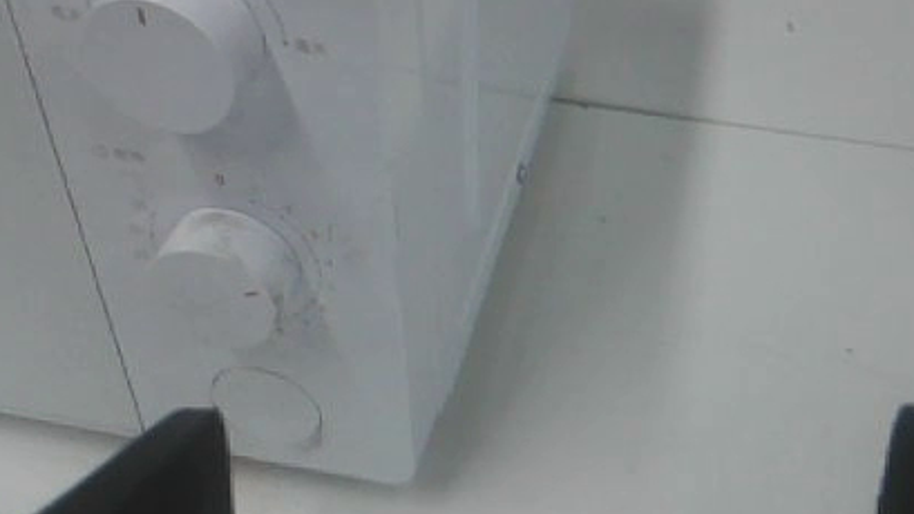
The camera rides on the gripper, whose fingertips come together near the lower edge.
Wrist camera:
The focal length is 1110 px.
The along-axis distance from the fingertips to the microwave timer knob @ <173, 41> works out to 14 cm.
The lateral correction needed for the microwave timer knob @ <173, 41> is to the left.
